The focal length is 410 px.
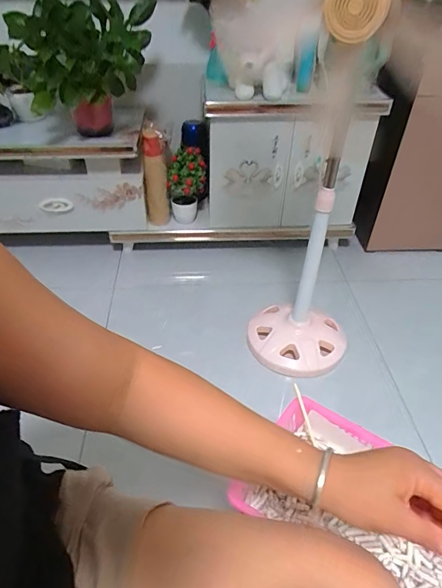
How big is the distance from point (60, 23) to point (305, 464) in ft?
3.887

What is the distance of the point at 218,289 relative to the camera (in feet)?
4.997

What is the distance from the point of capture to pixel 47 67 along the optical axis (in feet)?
3.590

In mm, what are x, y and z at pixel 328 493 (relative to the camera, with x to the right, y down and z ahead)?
(90, 168, 337)

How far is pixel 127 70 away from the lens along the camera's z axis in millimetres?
1122

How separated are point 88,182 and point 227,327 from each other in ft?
2.270

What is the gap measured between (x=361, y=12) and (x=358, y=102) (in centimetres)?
64.6

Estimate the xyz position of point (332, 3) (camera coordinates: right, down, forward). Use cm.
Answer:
(15.3, -40.0, 60.1)

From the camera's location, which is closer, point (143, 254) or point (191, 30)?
point (191, 30)

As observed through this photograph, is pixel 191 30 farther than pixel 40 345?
Yes

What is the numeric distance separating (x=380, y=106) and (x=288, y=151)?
27.1cm

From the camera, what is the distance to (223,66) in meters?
1.216

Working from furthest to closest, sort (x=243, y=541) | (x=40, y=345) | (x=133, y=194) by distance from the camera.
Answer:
1. (x=133, y=194)
2. (x=243, y=541)
3. (x=40, y=345)

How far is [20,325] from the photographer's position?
11.26 inches

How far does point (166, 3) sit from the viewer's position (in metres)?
1.281

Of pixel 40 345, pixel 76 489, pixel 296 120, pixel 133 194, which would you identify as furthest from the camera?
pixel 133 194

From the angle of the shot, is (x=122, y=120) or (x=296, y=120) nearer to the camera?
(x=296, y=120)

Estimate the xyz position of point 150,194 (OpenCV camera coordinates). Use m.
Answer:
(-0.233, -0.326, 1.373)

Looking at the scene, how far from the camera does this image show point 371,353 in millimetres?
1485

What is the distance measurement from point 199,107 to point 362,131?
20.56 inches

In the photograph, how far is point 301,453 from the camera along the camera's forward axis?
0.352 meters

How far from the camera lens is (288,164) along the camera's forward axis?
4.282 ft

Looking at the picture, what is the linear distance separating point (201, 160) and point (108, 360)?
1092 millimetres
